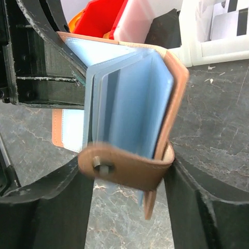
How far are you from the sleeves at (130,99)? Measure from the fingertips. Report lengths in cm.
approximately 4.2 centimeters
